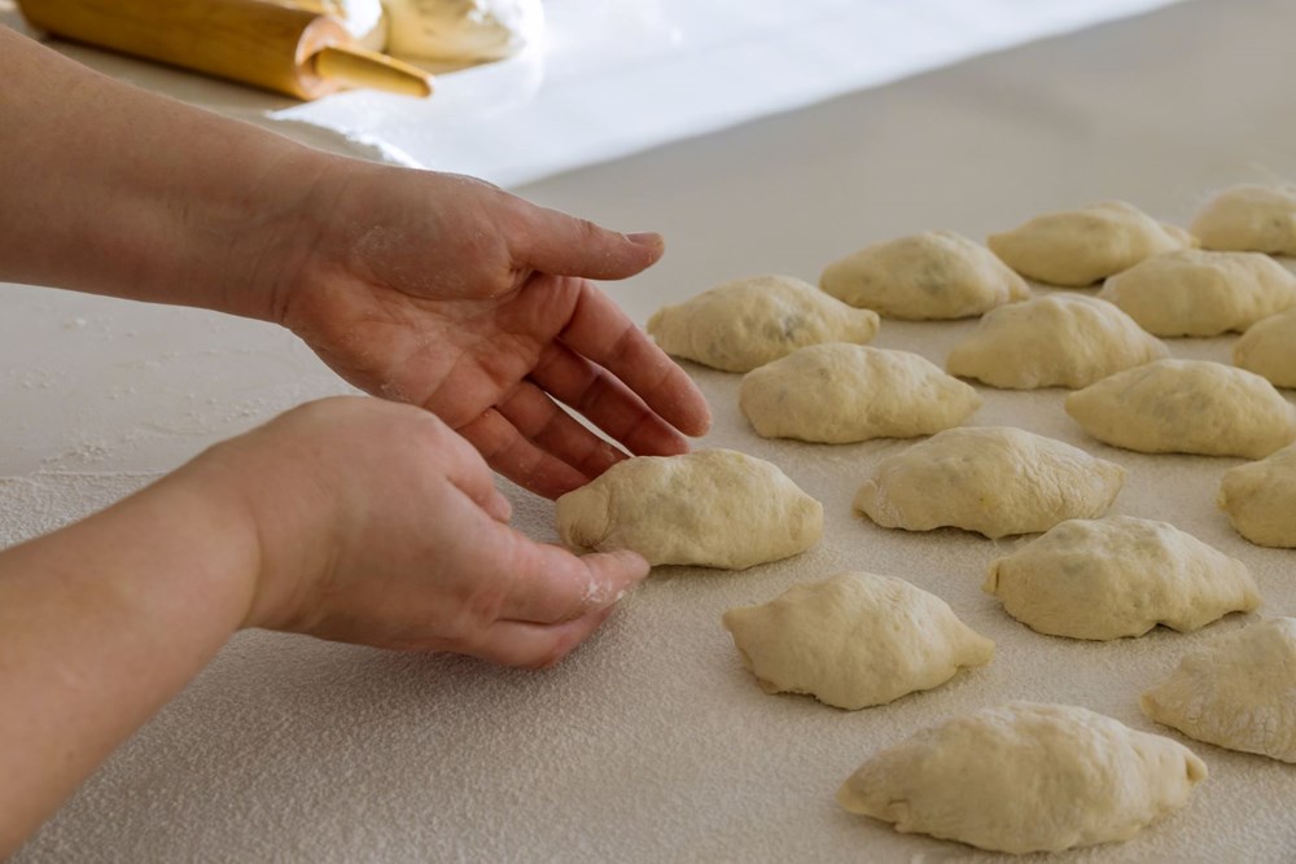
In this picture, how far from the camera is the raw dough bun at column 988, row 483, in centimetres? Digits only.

82.9

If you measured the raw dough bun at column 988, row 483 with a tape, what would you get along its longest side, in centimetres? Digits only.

10.0

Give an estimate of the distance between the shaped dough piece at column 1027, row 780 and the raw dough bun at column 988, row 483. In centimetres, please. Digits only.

17.2

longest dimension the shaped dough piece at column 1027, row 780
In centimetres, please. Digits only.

11.3

